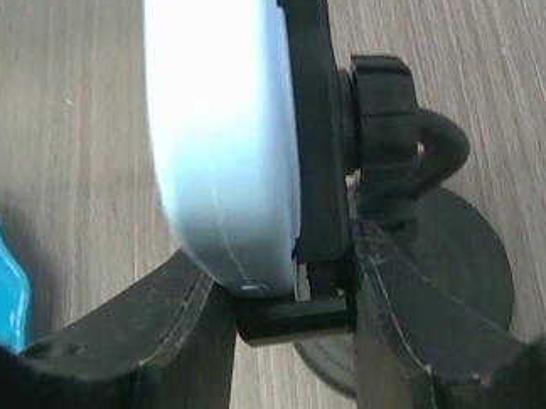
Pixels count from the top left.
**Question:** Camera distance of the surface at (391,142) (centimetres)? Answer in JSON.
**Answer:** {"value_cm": 14}

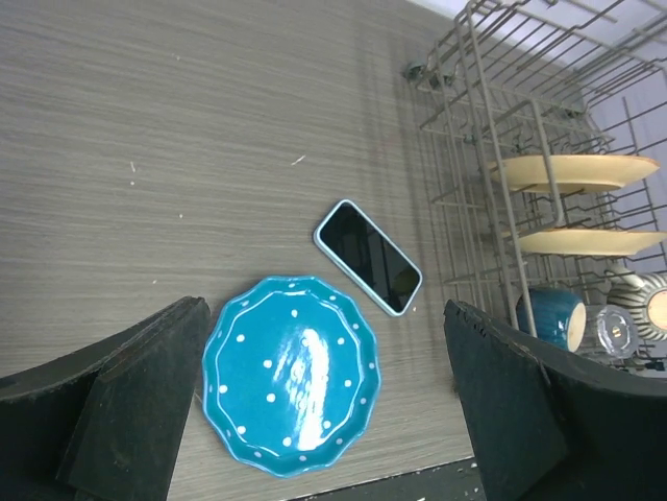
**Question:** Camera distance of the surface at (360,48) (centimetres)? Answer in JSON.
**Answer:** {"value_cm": 59}

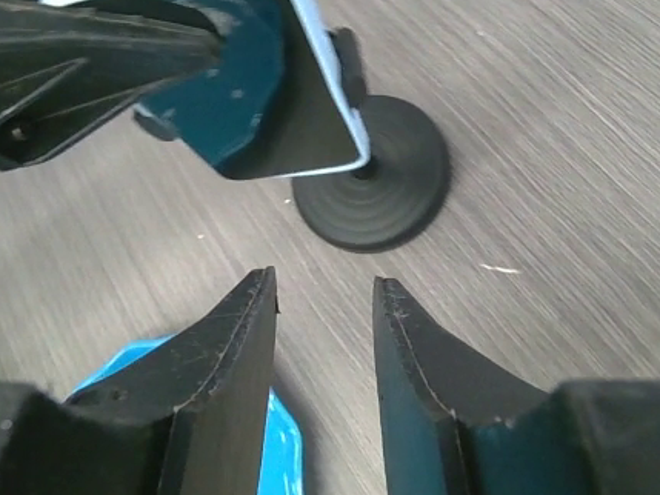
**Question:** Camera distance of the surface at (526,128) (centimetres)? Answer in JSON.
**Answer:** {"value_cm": 40}

